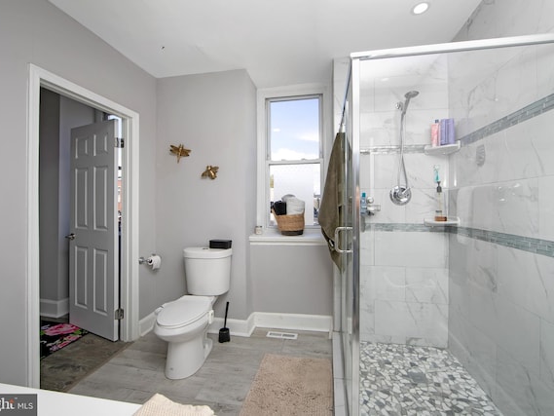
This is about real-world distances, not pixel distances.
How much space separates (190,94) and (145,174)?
2.82 ft

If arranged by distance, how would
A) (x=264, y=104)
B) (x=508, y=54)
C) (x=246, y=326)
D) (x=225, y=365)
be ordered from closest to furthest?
(x=508, y=54) < (x=225, y=365) < (x=246, y=326) < (x=264, y=104)

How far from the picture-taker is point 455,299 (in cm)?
157

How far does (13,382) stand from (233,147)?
6.47 feet

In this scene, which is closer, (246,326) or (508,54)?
(508,54)

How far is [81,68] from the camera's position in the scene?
1.65 metres

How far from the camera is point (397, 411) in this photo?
128 cm

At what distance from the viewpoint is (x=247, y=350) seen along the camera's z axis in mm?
1942

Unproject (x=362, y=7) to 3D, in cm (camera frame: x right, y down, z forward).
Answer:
(53, -124, 148)

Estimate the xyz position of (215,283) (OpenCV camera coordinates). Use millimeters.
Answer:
(-516, 639, 2048)

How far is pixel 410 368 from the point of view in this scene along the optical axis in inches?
60.1

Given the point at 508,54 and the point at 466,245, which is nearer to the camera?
the point at 508,54

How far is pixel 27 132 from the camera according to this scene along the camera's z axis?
1344 mm

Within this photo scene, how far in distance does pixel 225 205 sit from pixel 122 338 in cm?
141

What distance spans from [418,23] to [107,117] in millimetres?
2916

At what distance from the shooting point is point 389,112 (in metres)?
1.67

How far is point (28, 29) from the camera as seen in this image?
1357 millimetres

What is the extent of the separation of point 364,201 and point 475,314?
987mm

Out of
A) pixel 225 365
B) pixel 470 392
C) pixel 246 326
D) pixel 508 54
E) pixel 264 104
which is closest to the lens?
pixel 508 54

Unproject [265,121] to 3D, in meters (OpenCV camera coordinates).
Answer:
(-0.12, -0.93, 2.58)

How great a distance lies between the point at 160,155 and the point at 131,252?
3.04ft

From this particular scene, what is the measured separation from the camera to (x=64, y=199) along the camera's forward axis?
2515 mm

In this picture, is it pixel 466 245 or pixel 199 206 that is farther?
pixel 199 206
